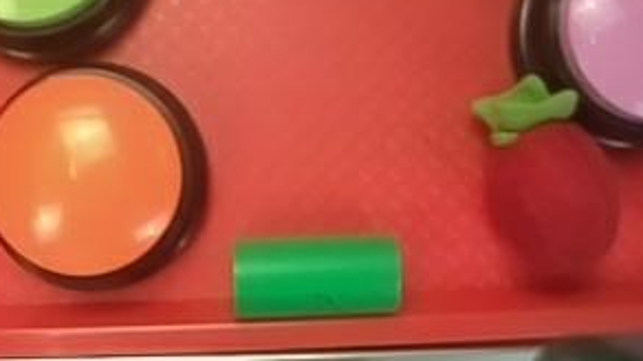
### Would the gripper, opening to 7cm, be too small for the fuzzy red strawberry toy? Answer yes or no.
no

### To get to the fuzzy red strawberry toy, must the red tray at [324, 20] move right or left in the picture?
right

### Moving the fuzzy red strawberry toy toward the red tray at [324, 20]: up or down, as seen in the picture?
up

